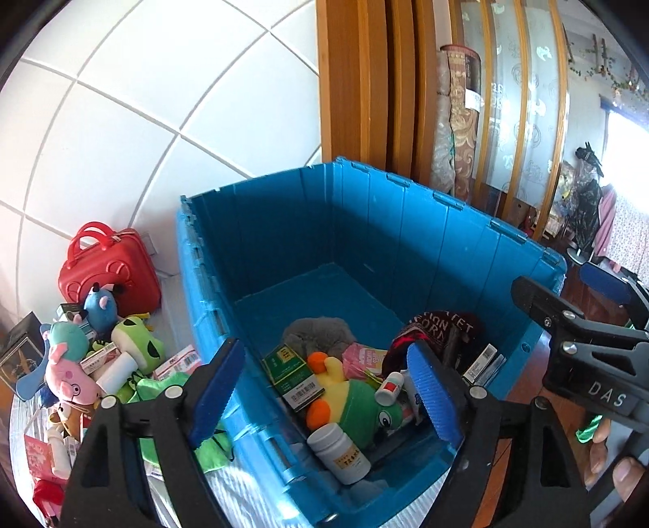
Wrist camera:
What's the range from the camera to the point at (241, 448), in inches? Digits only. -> 4.7
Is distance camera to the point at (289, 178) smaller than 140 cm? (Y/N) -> Y.
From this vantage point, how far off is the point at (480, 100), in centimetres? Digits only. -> 78.1
